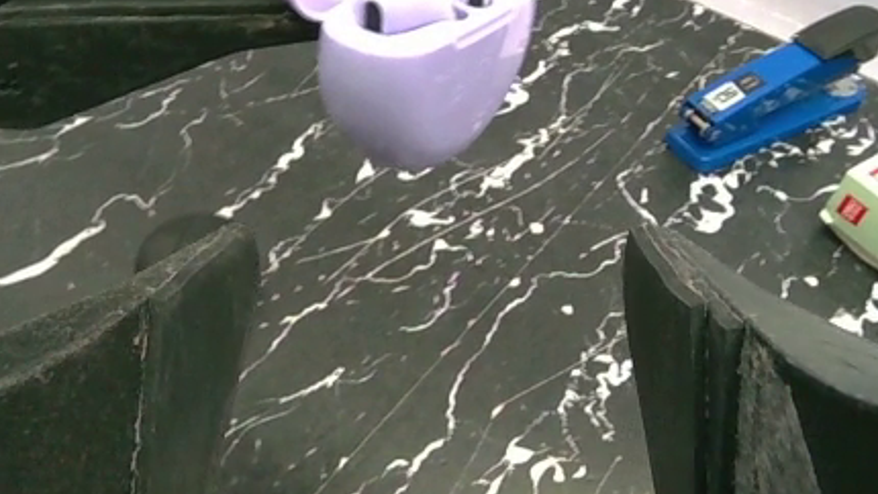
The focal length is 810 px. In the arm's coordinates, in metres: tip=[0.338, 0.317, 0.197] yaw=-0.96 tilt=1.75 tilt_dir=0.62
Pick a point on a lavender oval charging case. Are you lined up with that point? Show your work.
Lavender oval charging case: at (415, 94)
Where the gripper would land if lowered straight down: (439, 238)
Error right in the image: about -0.007 m
Error up in the image: about 0.001 m
Image right, in the arm's axes = (cos(yaw), sin(yaw)) = (cos(-0.96), sin(-0.96)) = (0.574, -0.819)
Image up, in the arm's axes = (-sin(yaw), cos(yaw)) = (0.819, 0.574)
Move = error right * image right + error up * image up = -0.007 * (0.574, -0.819) + 0.001 * (0.819, 0.574) = (-0.003, 0.006) m
Goal = tip + move = (0.338, 0.317) + (-0.003, 0.006) = (0.335, 0.323) m
Length of the move = sqrt((-0.003)^2 + 0.006^2) = 0.007 m
Lined up (within 0.02 m)? 0.007 < 0.02, so yes
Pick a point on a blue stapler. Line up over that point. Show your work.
Blue stapler: at (801, 84)
Where the gripper would land if lowered straight down: (439, 238)
Error right in the image: about 0.208 m
Error up in the image: about 0.259 m
Image right, in the arm's axes = (cos(yaw), sin(yaw)) = (cos(-0.96), sin(-0.96)) = (0.574, -0.819)
Image up, in the arm's axes = (-sin(yaw), cos(yaw)) = (0.819, 0.574)
Move = error right * image right + error up * image up = 0.208 * (0.574, -0.819) + 0.259 * (0.819, 0.574) = (0.332, -0.022) m
Goal = tip + move = (0.338, 0.317) + (0.332, -0.022) = (0.670, 0.295) m
Length of the move = sqrt(0.332^2 + (-0.022)^2) = 0.333 m
Lined up already (within 0.02 m)? 0.333 >= 0.02, so no
